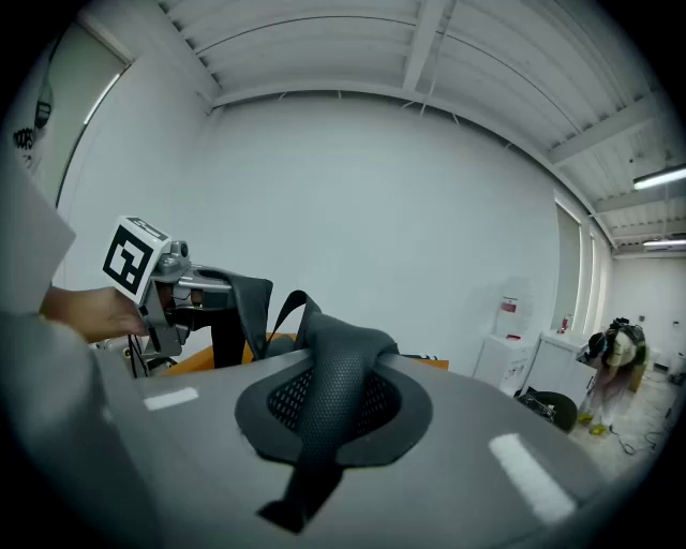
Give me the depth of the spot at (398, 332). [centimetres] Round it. About 108 cm.
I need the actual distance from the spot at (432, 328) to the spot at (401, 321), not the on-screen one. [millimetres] About 256 mm.
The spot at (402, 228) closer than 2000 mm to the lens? Yes.
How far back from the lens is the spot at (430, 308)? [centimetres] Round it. About 106 cm.
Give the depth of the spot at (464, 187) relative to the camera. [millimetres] About 1045 mm.
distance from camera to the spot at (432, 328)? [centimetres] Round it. About 106 cm.
